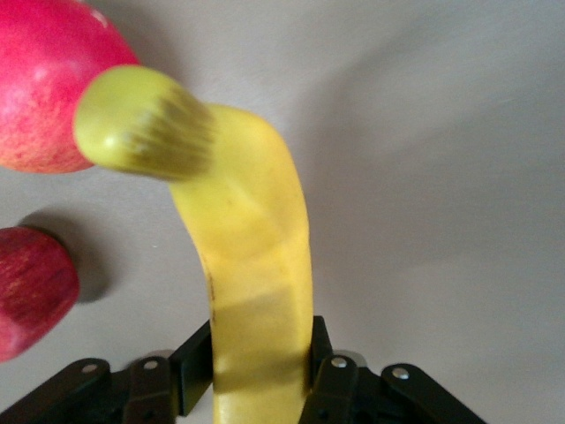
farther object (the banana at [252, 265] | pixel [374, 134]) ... pixel [374, 134]
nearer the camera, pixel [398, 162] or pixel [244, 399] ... pixel [244, 399]
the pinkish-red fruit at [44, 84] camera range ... 12.0 cm
